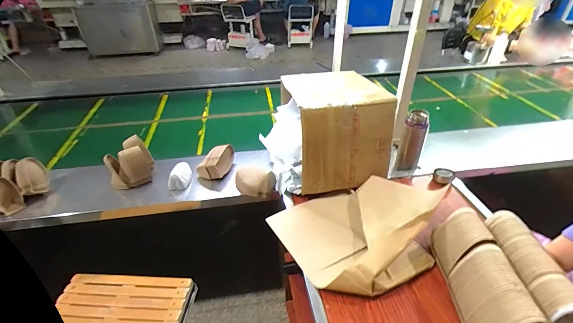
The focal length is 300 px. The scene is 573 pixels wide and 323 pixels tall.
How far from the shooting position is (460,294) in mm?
631

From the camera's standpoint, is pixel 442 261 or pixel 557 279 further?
pixel 442 261

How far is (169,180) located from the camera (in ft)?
3.43

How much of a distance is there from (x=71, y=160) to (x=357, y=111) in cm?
127.0

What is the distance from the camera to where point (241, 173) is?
1.04 metres

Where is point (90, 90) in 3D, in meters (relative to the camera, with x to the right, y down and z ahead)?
(-1.103, -0.400, 1.705)

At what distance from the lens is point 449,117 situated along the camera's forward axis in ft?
5.16

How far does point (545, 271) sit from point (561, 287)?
35 mm

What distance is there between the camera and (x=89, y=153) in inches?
54.22

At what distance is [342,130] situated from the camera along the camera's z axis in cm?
86.0

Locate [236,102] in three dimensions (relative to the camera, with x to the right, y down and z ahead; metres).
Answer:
(-0.284, -0.330, 1.711)

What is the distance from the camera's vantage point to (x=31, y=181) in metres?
1.03

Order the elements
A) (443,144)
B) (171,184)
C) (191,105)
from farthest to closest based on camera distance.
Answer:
1. (191,105)
2. (443,144)
3. (171,184)

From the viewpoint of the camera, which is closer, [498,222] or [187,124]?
[498,222]

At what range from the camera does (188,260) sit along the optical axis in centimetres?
183.0

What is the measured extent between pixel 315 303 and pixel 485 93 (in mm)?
1780

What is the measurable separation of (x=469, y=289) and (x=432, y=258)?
15.8 centimetres

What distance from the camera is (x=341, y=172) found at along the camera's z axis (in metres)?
0.91

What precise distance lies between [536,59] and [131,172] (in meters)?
2.68

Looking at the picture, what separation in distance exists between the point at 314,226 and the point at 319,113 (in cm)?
32.4

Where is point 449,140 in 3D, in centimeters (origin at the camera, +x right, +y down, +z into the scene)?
(72.4, -9.5, 134.8)

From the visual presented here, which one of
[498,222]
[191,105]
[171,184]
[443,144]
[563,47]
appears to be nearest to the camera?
[498,222]
